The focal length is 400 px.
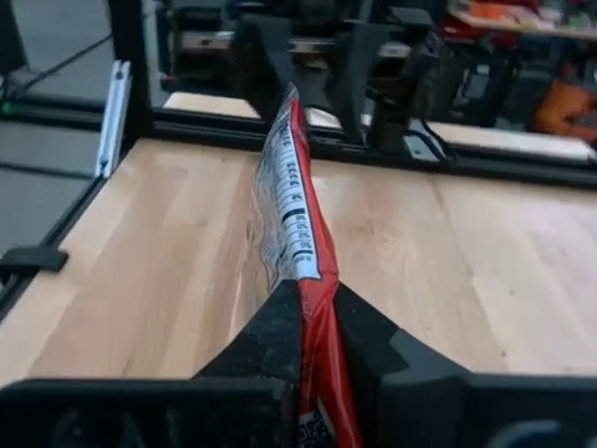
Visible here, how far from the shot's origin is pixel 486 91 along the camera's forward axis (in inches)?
102.45

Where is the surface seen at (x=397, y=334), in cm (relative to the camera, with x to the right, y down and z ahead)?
(1.8, 2.0, 7.4)

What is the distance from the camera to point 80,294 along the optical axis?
0.336m

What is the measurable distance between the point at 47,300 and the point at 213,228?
173 millimetres

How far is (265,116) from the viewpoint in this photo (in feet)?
0.906

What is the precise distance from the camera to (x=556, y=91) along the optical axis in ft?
8.517

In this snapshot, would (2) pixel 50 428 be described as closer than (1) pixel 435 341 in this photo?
Yes

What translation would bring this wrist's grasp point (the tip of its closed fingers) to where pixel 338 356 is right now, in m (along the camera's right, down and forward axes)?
(0.007, 0.006, -0.033)

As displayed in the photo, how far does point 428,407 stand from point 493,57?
9.861ft

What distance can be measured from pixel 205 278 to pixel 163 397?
1.148 ft

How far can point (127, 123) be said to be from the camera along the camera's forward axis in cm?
54.0

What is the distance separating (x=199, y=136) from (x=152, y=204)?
16.0cm

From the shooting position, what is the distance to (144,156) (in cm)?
53.3

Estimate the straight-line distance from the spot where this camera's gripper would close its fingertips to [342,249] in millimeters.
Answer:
328

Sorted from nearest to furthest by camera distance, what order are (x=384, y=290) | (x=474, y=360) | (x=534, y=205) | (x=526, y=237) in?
(x=474, y=360) < (x=384, y=290) < (x=526, y=237) < (x=534, y=205)

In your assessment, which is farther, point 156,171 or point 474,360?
point 156,171

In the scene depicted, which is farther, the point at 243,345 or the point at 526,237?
the point at 526,237

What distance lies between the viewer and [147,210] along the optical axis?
1.446ft

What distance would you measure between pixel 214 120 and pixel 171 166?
0.390 ft

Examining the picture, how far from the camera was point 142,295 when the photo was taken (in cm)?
34.6

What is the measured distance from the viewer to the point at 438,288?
40.9cm

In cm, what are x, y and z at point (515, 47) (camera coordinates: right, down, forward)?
(136.1, -111.1, 265.8)

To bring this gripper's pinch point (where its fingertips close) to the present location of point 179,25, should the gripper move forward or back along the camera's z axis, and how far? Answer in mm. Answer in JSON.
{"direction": "forward", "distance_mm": 138}

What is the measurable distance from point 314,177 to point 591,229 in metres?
0.349

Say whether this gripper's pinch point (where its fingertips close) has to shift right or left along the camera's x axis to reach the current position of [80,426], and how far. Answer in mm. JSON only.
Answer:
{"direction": "left", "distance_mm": 20}

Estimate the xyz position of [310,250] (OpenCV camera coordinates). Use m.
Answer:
(0.003, 0.007, 0.104)

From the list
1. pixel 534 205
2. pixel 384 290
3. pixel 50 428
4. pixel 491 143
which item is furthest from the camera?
pixel 491 143
